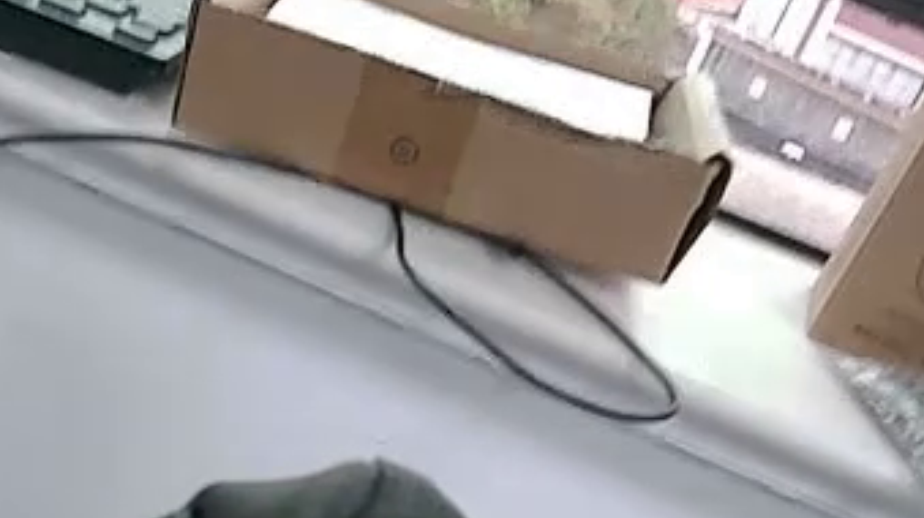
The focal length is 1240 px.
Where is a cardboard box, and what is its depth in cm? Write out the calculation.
Location: (363, 121)
Edges: (192, 27), (718, 199)
Size in pixels = √((718 - 192)² + (199 - 27)²) = 553 px
True size ≈ 26.3 cm
Depth = focal length × true size / size in pixels = 1240 × 26.3 / 553 = 59.0 cm
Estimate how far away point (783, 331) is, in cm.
65.4
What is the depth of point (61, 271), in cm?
54.3
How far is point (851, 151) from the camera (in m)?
0.857
